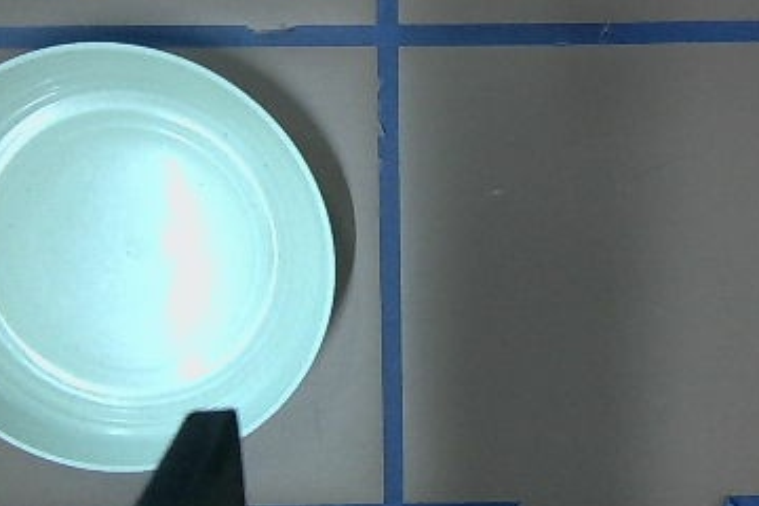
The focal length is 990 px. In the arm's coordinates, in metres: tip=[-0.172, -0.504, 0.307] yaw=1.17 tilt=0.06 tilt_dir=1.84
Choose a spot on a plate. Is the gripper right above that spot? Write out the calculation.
Plate: pixel (112, 247)
Spot straight below the gripper: (472, 168)
Error right in the image ~ -0.170 m
Error up in the image ~ -0.034 m
Image right, in the arm's axes = (cos(yaw), sin(yaw)) = (cos(1.17), sin(1.17)) = (0.390, 0.921)
Image up, in the arm's axes = (-sin(yaw), cos(yaw)) = (-0.921, 0.390)
Move = error right * image right + error up * image up = -0.170 * (0.390, 0.921) + (-0.034) * (-0.921, 0.390) = (-0.035, -0.170) m
New position = tip + move = (-0.172, -0.504) + (-0.035, -0.170) = (-0.207, -0.674) m
Length of the move = sqrt((-0.035)**2 + (-0.170)**2) = 0.174 m
Lined up (within 0.02 m)? 0.174 >= 0.02, so no
